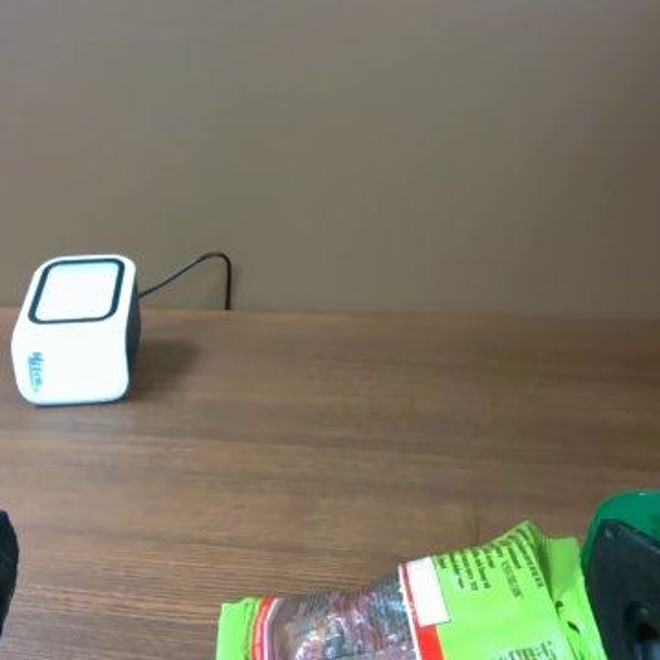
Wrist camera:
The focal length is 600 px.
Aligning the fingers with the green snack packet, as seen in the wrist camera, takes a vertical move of 12.2cm down.
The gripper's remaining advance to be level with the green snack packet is 9.3cm.
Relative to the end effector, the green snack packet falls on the right.
